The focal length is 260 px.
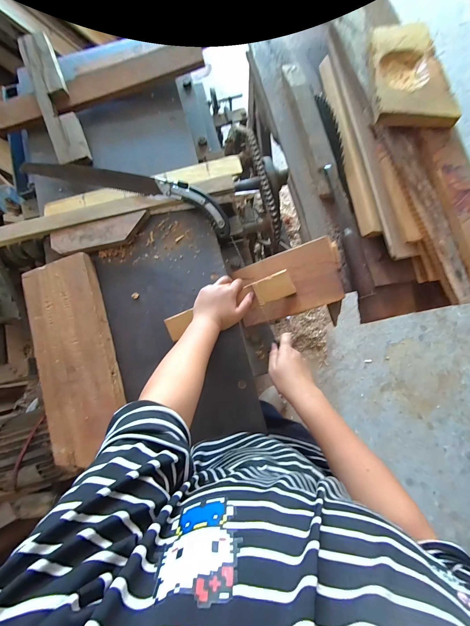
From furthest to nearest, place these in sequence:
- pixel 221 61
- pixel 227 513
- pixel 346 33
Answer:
pixel 221 61
pixel 346 33
pixel 227 513

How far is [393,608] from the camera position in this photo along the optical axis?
164mm

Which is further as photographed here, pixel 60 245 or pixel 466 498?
pixel 466 498

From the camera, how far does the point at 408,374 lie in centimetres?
132.2

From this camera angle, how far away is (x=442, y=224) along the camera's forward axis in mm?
427

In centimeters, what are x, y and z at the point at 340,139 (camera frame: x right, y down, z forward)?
(20.8, -34.1, 50.6)

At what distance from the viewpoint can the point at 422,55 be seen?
1.487 feet

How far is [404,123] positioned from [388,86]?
2.70 inches

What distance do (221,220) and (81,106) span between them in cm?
45.2

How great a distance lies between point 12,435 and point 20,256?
1.739 feet

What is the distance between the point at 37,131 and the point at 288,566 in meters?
0.952

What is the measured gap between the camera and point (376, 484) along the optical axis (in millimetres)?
350

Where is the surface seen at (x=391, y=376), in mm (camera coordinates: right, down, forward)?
(789, 320, 1305)

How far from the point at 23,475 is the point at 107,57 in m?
1.123

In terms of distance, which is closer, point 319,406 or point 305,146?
point 319,406

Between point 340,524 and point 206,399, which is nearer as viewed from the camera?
point 340,524

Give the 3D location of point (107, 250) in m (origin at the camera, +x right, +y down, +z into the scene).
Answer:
(-0.292, -0.144, 0.592)

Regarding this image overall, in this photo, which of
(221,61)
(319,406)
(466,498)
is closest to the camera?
(319,406)

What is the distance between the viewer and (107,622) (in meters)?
0.127

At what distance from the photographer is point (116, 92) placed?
2.109ft

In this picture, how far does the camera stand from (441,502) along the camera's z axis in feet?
3.987

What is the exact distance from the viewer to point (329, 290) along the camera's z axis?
0.494 m

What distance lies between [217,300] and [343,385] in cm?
107.8
